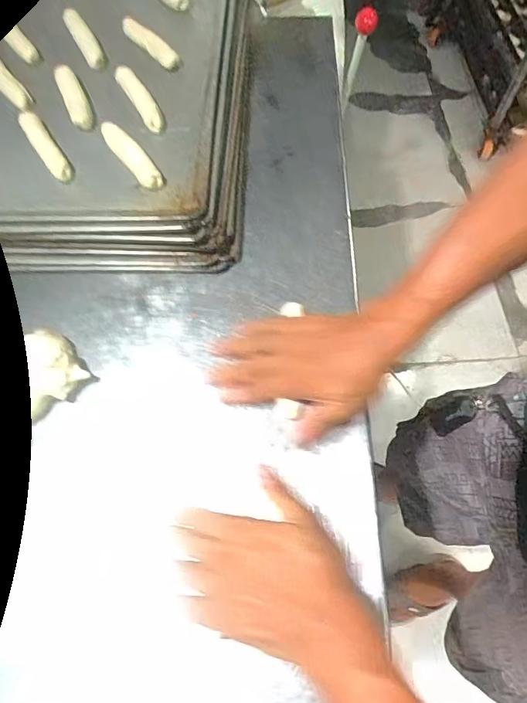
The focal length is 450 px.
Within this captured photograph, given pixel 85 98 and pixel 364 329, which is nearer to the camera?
pixel 364 329

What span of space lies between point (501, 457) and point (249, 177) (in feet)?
1.41

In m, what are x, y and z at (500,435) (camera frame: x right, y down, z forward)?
(0.272, 0.096, 0.512)

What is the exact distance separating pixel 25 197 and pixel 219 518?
37.9 cm

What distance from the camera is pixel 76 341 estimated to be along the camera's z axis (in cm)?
45.3

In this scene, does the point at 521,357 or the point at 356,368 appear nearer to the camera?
the point at 356,368

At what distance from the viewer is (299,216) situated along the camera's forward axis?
0.52 metres

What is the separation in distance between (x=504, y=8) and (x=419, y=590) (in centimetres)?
179.5

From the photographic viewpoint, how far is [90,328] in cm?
45.6

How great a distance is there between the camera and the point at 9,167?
0.47 meters

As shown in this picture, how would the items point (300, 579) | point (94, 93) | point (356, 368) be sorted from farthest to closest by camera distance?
point (94, 93) > point (356, 368) > point (300, 579)

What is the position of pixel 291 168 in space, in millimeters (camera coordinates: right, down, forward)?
(34, -220, 536)

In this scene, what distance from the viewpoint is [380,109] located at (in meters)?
1.71

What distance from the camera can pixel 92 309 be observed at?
18.21 inches

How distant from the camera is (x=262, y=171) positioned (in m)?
0.53

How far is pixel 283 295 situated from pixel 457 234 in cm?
18.2

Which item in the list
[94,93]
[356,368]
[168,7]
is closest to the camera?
[356,368]

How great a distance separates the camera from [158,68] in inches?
20.12

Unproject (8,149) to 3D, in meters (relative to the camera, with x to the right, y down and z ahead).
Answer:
(-0.265, -0.210, 0.463)

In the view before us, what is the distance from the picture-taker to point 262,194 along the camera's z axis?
20.29 inches

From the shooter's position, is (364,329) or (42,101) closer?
(364,329)

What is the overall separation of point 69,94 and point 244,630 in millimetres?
548

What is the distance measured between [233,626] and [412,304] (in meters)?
0.28
